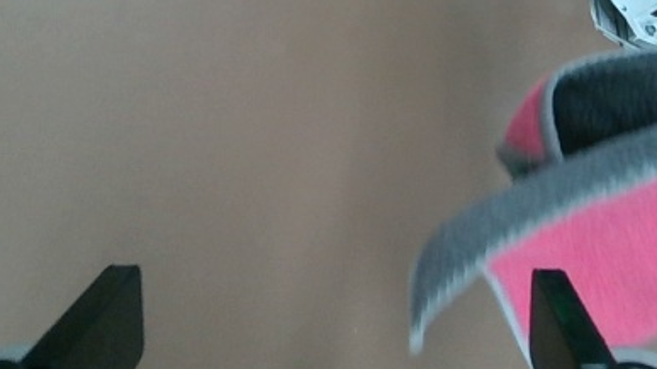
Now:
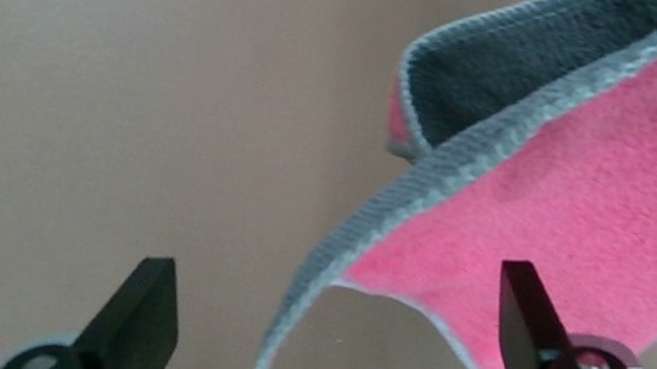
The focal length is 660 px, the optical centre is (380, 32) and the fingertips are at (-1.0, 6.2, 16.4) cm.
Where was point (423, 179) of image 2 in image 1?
[574, 186]
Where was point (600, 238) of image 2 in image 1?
out of view
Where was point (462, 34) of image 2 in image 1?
[606, 64]
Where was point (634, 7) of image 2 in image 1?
out of view
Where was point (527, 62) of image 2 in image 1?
out of view
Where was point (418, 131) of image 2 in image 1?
[557, 145]
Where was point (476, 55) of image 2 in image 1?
[613, 82]
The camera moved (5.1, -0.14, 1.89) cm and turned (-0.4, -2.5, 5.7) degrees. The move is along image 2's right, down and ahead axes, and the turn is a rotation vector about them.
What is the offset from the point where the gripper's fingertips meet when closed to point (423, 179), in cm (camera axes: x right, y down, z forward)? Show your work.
In image 1: (574, 186)
Lens distortion: small
With the camera's turn undone = (574, 186) rotated by (0.4, 2.5, -5.7) degrees = (620, 162)
Shift in x = 620 − 423 = 197 px
Pixels from centre = 620 − 380 = 240 px
Depth = (focal length × move right − pixels from centre × move ahead) / shift = (660 × 5.1 − 240 × 1.89) / 197 = (3366 − 453.6) / 197 = 2912.4 / 197 = 14.8 cm
Right of the camera = (x − centre x) × depth / focal length = (423 − 380) × 14.8 / 660 = 1.0 cm
Down from the camera = (y − centre y) × depth / focal length = (179 − 32) × 14.8 / 660 = 3.3 cm
From the fingertips = (right, down, depth) − fingertips = (1.0, 3.3, 14.8) − (-1.0, 6.2, 16.4) = (2.0, -2.9, -1.6) cm
Would closing now pinch that exact spot? no
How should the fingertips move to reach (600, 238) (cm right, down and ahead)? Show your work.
In image 1: out of view, so can't triangulate
Depth ≈ 19.8 cm
Right of the camera = (x − centre x) × depth / focal length = (600 − 380) × 19.8 / 660 = 6.6 cm
Down from the camera = (y − centre y) × depth / focal length = (238 − 32) × 19.8 / 660 = 6.2 cm
From the fingertips = (right, down, depth) − fingertips = (6.6, 6.2, 19.8) − (-1.0, 6.2, 16.4) = (7.6, 0.0, 3.4) cm
Would closing now pinch that exact spot? no
